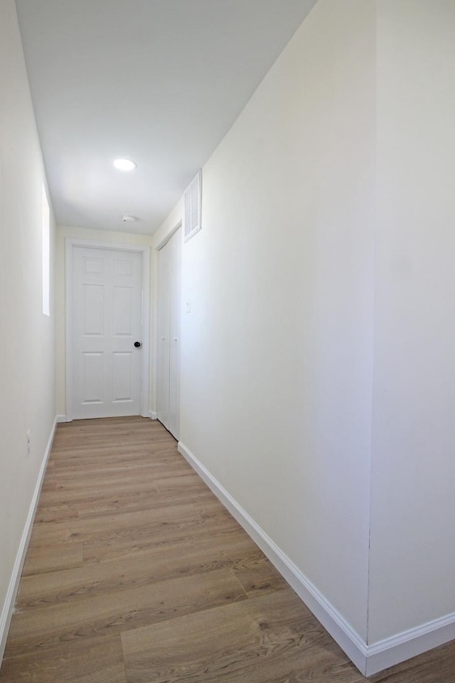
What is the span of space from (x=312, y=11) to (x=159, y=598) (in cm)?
254

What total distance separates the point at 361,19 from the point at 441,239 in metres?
0.79

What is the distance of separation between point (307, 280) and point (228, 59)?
120 cm

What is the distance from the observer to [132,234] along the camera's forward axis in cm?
451

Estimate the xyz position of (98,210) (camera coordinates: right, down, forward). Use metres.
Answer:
(-1.41, -1.42, 3.63)

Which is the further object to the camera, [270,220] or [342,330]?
[270,220]

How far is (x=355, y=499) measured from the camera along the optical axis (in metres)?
1.17

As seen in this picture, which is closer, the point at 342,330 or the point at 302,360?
the point at 342,330

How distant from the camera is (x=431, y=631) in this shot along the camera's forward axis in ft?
4.03

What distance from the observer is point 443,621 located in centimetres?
125

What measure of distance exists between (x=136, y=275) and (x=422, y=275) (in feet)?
13.1

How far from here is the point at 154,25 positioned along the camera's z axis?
150cm

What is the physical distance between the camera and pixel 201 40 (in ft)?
5.17

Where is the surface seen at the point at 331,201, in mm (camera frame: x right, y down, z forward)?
(392, -529, 1301)

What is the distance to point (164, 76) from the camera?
5.85ft

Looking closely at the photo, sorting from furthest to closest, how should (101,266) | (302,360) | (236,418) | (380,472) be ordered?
(101,266), (236,418), (302,360), (380,472)

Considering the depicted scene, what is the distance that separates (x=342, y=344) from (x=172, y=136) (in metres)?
1.93

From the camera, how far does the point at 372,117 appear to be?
1.12 metres

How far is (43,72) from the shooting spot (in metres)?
1.75

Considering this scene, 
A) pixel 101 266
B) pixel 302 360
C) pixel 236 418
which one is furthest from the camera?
pixel 101 266

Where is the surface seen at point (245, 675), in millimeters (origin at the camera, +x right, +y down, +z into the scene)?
(60, 1114, 1097)

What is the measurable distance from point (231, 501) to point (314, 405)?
110cm
